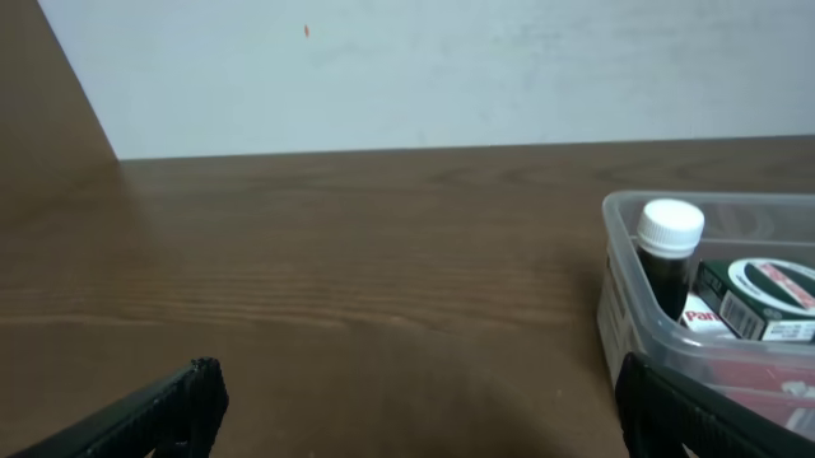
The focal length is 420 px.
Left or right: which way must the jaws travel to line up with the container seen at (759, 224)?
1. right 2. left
1
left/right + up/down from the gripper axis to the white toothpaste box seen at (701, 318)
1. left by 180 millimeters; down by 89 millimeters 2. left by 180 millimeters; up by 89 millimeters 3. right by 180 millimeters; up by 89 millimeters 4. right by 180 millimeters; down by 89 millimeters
4
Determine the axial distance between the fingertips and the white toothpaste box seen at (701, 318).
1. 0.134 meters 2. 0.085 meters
1
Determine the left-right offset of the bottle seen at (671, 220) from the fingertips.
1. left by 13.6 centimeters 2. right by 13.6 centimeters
2
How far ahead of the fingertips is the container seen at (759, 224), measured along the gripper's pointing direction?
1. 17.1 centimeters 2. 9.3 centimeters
1
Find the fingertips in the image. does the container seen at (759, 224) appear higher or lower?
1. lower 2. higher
2
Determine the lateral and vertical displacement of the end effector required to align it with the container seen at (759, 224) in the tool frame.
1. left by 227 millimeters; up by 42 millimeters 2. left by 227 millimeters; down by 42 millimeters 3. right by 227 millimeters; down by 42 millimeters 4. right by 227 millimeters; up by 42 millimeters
3
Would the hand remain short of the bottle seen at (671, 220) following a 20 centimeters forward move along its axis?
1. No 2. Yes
1
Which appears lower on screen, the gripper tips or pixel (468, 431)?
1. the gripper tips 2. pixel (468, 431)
2
